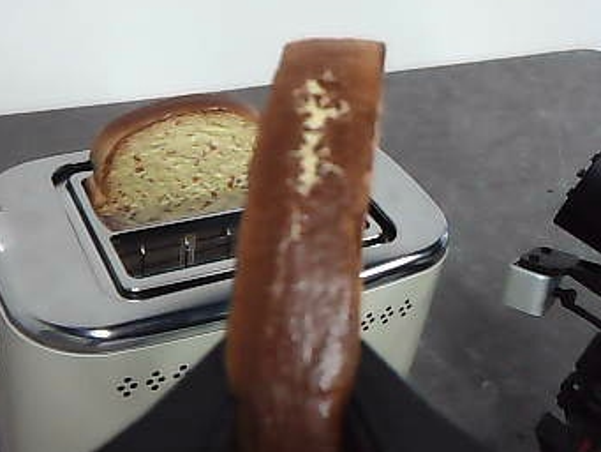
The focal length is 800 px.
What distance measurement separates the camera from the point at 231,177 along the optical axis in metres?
0.47

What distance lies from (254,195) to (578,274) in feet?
1.31

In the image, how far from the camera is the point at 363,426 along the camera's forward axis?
95mm

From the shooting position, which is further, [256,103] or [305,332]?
[256,103]

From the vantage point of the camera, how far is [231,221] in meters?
0.45

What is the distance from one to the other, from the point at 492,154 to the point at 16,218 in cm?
61.6

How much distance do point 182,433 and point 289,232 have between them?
2.6 centimetres

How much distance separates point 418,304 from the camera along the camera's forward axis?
457mm

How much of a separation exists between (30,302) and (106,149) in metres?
0.10

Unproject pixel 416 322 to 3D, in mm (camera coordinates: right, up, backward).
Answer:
(67, -55, -467)

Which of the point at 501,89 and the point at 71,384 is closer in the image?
the point at 71,384

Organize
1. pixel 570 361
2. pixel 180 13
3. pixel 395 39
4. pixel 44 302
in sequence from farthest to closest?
pixel 395 39 > pixel 180 13 > pixel 570 361 > pixel 44 302

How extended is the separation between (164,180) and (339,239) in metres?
0.36

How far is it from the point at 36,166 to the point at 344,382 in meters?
0.39

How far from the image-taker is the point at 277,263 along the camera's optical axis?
3.82 inches

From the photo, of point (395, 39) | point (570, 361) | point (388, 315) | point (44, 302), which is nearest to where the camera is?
point (44, 302)

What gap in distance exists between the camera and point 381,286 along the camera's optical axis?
16.79 inches

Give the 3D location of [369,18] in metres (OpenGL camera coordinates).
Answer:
(0.086, 0.261, -0.993)

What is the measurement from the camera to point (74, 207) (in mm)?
427

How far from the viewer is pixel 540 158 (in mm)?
912

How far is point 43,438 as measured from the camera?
0.41 metres

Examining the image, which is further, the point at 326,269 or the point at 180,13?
the point at 180,13

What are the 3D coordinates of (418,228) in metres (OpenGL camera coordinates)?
(0.067, -0.001, -0.452)
